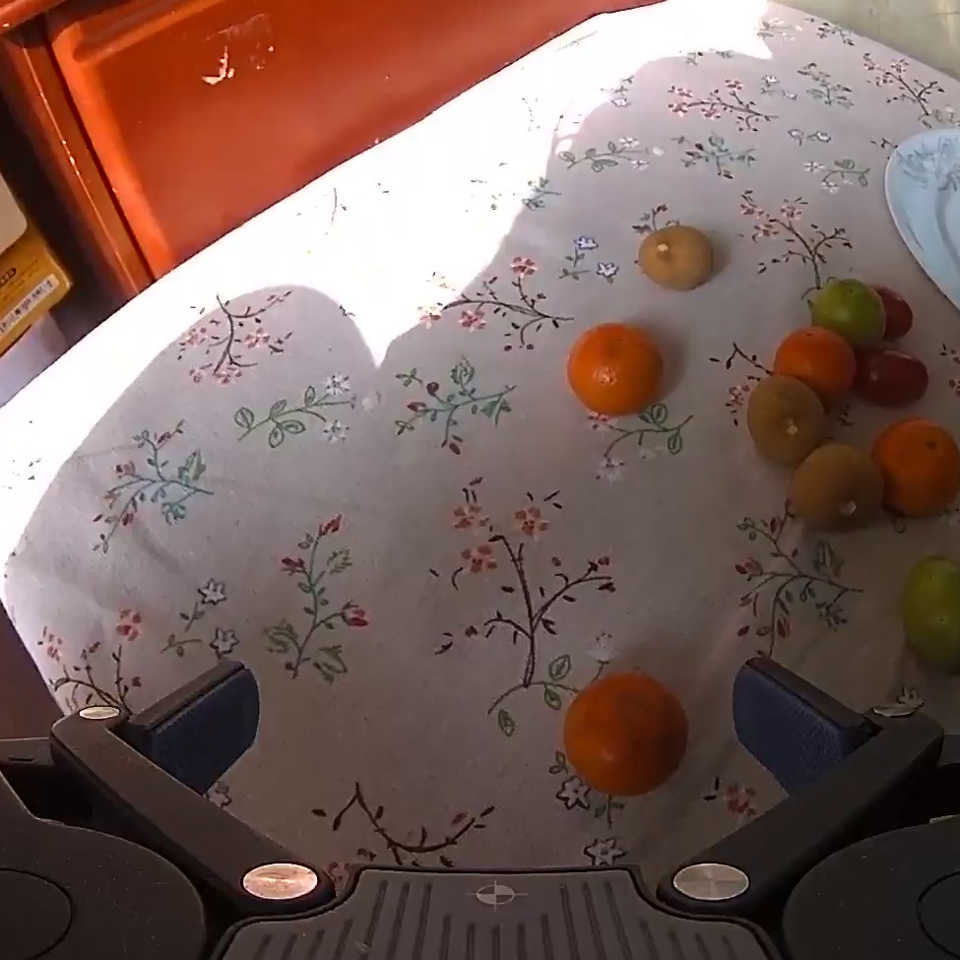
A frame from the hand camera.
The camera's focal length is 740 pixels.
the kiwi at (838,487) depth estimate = 204 millimeters
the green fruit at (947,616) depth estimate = 177 millimeters
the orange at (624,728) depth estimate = 166 millimeters
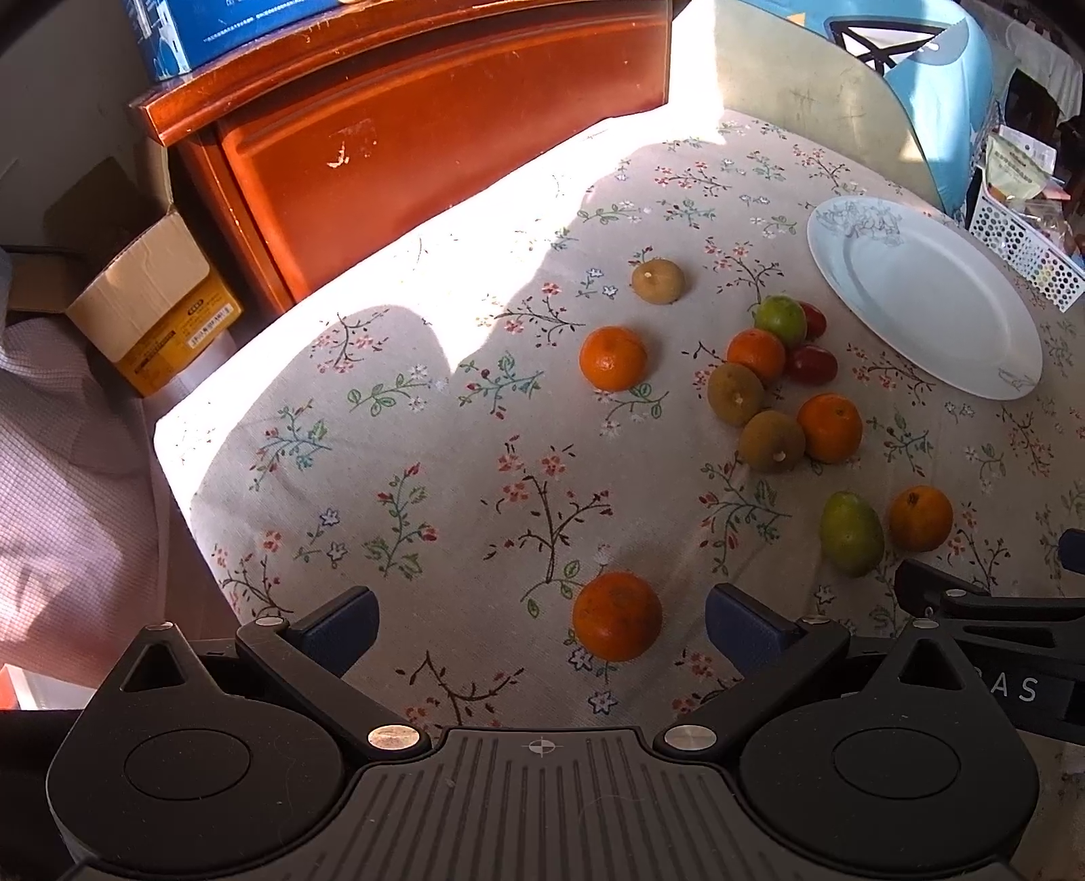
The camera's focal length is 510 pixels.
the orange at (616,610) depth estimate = 161 millimeters
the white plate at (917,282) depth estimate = 269 millimeters
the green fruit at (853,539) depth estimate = 170 millimeters
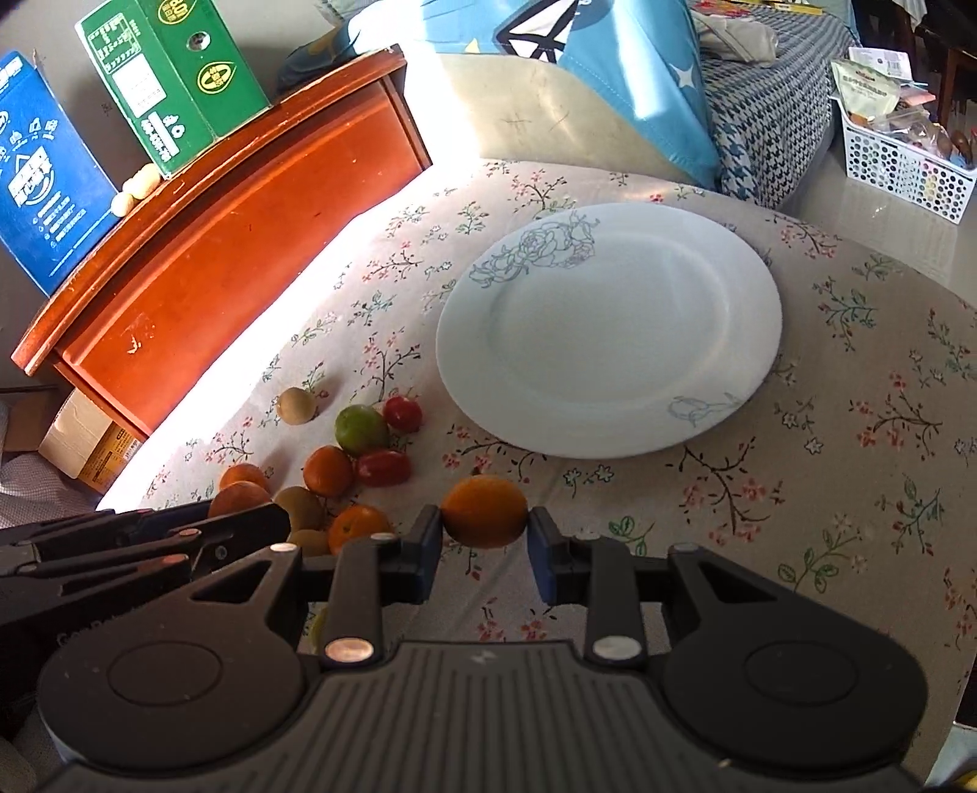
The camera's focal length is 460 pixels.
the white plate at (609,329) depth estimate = 248 millimeters
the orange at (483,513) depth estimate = 136 millimeters
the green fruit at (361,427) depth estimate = 241 millimeters
